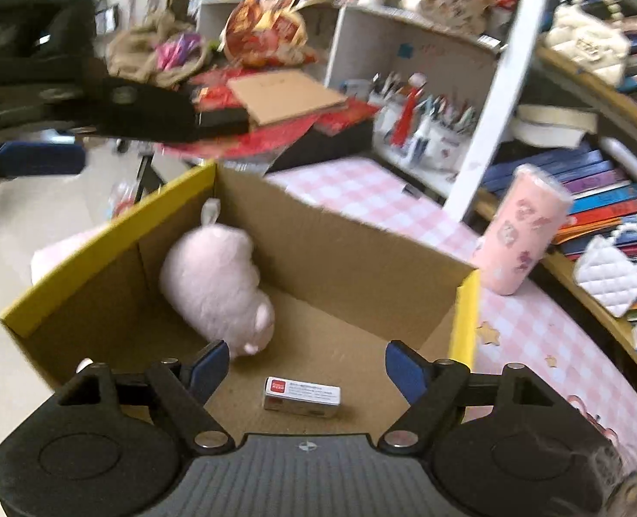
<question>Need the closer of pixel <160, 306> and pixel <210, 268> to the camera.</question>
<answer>Pixel <210, 268>.</answer>
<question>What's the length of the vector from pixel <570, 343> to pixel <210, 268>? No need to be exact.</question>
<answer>Approximately 47 centimeters.</answer>
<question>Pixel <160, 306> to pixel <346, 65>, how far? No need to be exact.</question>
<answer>Roughly 69 centimeters in a straight line.</answer>
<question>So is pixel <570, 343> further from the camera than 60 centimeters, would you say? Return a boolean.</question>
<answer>False</answer>
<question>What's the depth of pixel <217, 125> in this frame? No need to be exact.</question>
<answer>The camera is 49 centimeters from pixel <217, 125>.</answer>
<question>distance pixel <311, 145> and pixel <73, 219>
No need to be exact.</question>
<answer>I get 152 centimeters.</answer>
